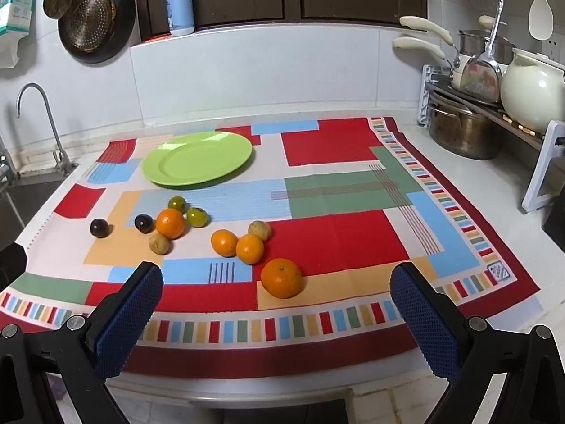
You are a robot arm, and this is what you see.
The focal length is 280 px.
(1) From the camera's view, to catch the sink tap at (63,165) before it topples sideways into the orange at (281,276), put the support on its right or left side?
Solution: right
(2) Viewed from the camera, which direction does the sink tap move if it trades places with the orange at (281,276): left or right?
Solution: right
(3) On which side should I place a label so it sits over the green fruit at (196,216), left or right?
Solution: left
(4) Subtracting the camera distance of the green fruit at (196,216) from that of the sink tap, is the result positive or negative?
Solution: positive
(5) If you ran a tape measure from the lens to each object, which of the sink tap or the orange at (281,276) would give the larger reading?
Solution: the sink tap
(6) For a narrow frame that holds only half the photo, right or left, which half should go in so the green fruit at (196,216) is included?
Solution: left
